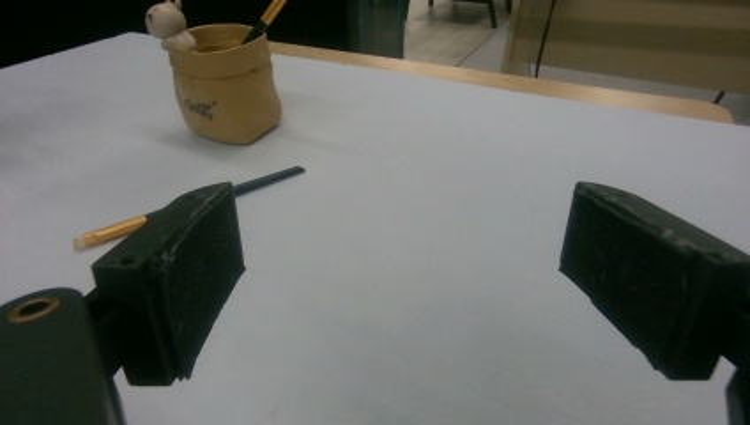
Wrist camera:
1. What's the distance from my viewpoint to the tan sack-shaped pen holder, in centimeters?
Approx. 29.0 centimetres.
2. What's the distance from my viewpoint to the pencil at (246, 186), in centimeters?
Approx. 26.9 centimetres.
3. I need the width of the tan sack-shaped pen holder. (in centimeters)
Approx. 7.8 centimetres.
